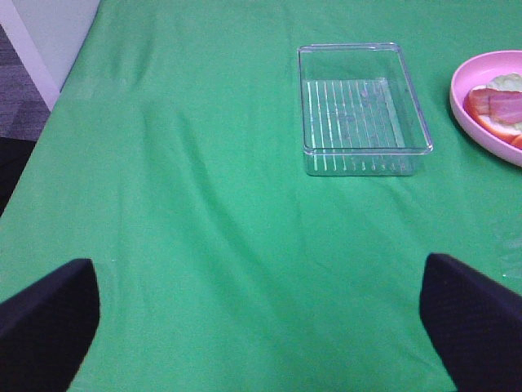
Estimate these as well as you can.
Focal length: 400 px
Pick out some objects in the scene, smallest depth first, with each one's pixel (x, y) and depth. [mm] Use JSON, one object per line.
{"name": "red and white food", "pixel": [498, 111], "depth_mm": 473}
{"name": "pink plate", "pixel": [479, 69], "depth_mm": 544}

